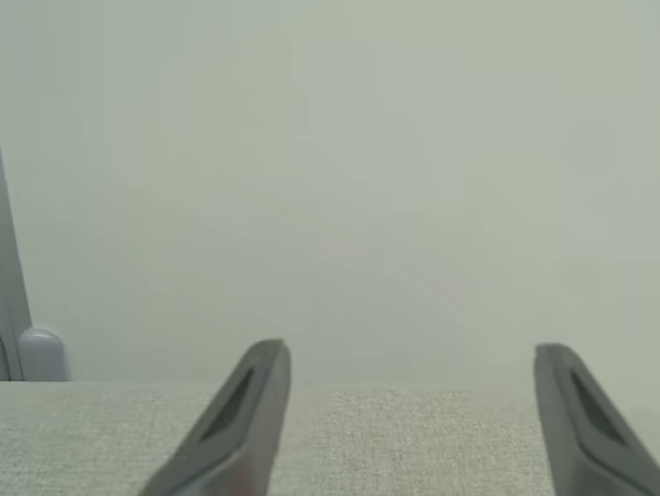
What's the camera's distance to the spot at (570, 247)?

Roughly 65.6 cm

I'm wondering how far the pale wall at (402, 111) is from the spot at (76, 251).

Roughly 33.7 cm

